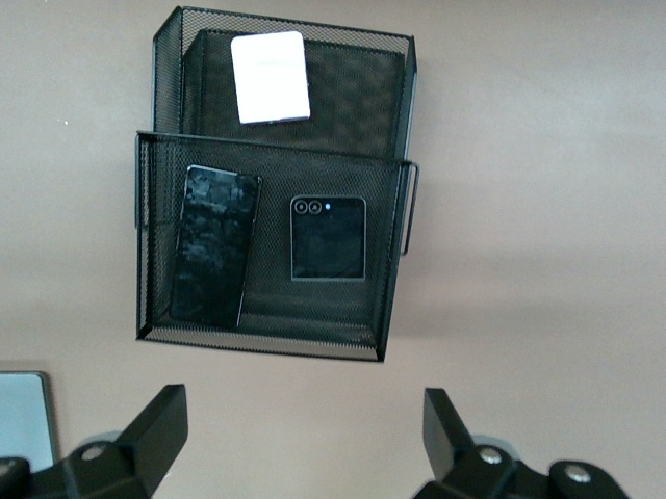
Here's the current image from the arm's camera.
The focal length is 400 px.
The camera depth at point (598, 343) is 56.3cm.
From where the picture was taken, point (613, 406) is about 58.2cm away.
The camera depth at point (185, 165) is 38.6cm.
The distance between the camera and point (363, 229) comes out to 38.4cm.
The Euclidean distance from point (363, 229) to point (613, 406) measures 49.4cm.
From where the picture was taken, point (214, 148) is about 37.7cm away.
